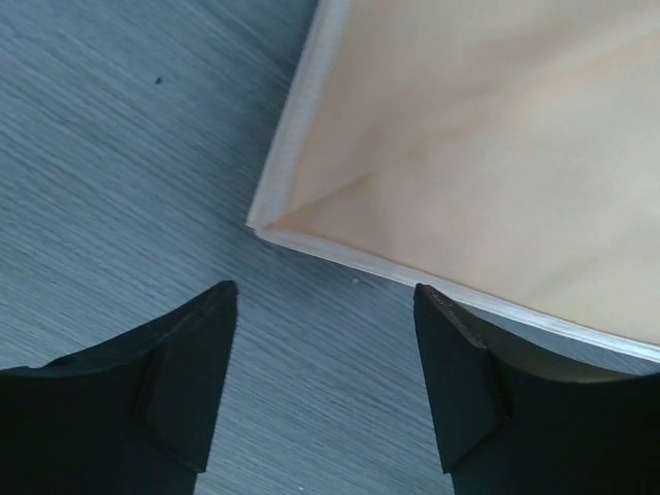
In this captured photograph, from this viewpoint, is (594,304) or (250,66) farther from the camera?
(594,304)

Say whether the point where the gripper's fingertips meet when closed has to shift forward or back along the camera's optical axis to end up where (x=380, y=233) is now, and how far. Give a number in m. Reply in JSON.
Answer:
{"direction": "forward", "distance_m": 0.027}

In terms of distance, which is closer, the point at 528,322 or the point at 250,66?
the point at 250,66

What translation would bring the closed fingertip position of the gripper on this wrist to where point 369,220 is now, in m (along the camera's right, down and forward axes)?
(0.019, -0.030, 0.025)

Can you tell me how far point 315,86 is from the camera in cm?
15.7

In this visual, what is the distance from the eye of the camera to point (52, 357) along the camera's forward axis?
0.186m

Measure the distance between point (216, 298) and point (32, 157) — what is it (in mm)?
102

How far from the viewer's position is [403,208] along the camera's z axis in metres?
0.174

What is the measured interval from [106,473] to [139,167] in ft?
0.402

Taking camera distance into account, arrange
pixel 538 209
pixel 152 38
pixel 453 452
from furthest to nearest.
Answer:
pixel 538 209
pixel 152 38
pixel 453 452

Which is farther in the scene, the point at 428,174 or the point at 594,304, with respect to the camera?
the point at 594,304

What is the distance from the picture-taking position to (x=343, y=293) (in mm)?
185

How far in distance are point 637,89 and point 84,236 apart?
23.9 centimetres

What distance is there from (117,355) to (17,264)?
130 mm

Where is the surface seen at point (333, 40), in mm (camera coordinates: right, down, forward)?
(1, -78, 152)

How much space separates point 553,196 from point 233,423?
187mm

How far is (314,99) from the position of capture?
6.23 inches

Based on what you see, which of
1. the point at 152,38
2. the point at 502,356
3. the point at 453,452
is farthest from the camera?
the point at 152,38

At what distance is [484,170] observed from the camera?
0.171 meters

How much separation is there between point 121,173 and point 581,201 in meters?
0.198

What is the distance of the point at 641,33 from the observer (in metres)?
0.158

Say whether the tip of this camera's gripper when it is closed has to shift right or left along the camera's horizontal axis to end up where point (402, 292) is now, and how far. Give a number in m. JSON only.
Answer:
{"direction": "right", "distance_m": 0.036}

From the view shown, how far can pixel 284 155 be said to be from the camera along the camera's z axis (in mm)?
163

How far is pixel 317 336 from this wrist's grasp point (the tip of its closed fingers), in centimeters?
4.9

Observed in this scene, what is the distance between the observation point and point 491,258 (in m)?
0.184

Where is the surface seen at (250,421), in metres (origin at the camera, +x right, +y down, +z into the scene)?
(-0.041, 0.088, 0.204)

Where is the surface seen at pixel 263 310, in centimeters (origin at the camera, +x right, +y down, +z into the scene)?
(-3.1, 2.9, 18.6)
